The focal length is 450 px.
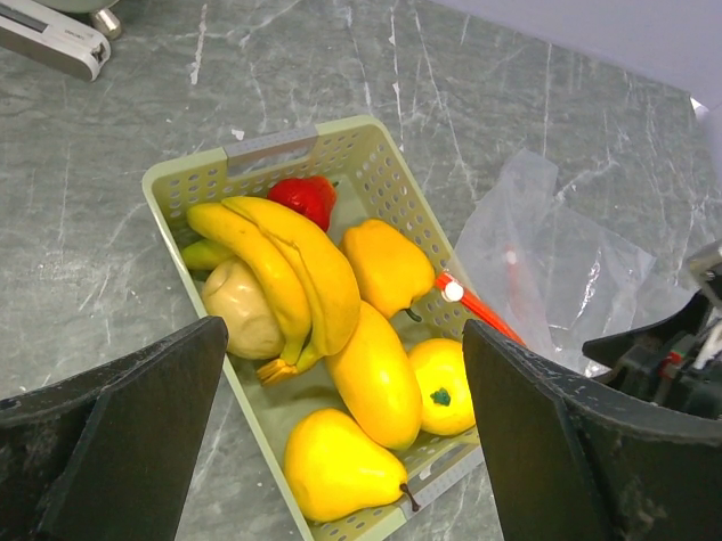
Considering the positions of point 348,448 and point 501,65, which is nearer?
point 348,448

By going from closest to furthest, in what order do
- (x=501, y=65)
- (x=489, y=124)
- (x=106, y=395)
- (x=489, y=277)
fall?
(x=106, y=395) < (x=489, y=277) < (x=489, y=124) < (x=501, y=65)

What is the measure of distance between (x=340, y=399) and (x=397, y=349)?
87mm

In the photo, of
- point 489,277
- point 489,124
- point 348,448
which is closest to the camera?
point 348,448

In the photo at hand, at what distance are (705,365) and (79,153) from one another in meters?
0.488

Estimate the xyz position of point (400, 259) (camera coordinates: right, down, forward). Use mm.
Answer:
(34, -10, 378)

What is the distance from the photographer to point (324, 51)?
0.506 m

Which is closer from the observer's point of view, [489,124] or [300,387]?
[300,387]

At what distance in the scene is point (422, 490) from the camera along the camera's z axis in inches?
12.05

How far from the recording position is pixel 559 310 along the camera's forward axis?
519mm

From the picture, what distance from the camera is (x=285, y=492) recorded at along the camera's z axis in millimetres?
276

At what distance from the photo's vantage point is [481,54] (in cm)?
61.1

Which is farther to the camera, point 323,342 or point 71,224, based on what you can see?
point 71,224

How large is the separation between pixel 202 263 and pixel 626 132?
26.23 inches

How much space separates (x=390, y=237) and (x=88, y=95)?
11.58 inches

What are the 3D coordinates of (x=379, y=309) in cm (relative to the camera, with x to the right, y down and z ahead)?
(1.5, 3.2, 36.8)

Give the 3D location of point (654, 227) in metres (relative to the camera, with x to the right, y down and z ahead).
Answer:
(0.423, -0.063, 0.639)

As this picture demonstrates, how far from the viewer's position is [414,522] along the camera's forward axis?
1.252 feet

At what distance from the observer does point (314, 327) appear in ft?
0.982

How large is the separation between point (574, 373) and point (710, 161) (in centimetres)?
88.1

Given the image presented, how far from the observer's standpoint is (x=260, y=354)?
1.055 feet

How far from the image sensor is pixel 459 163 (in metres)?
0.531

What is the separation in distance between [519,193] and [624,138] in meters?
0.264
